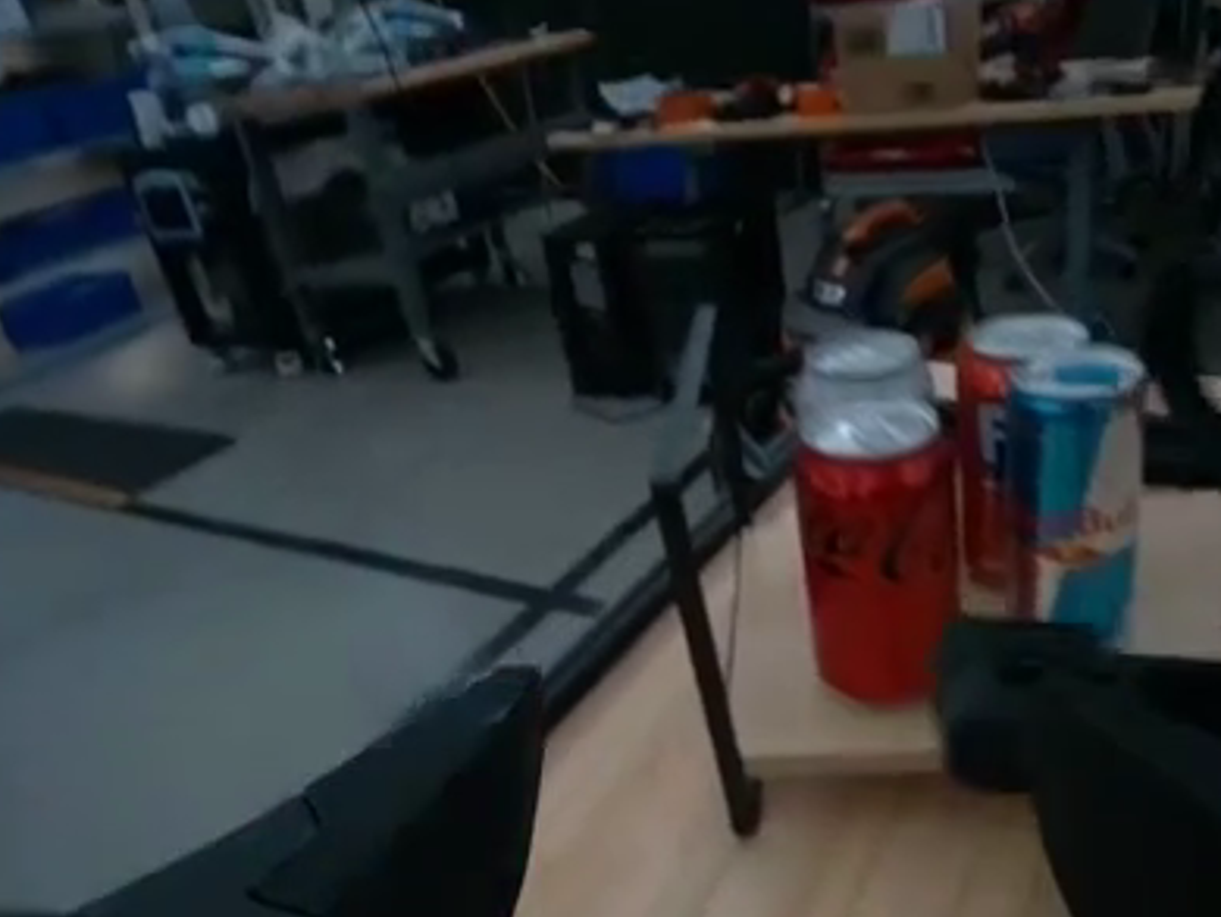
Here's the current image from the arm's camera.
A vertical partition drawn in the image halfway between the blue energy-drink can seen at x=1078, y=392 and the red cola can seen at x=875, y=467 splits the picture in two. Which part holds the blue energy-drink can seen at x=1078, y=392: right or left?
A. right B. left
A
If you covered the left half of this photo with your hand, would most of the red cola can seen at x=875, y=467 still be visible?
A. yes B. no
A
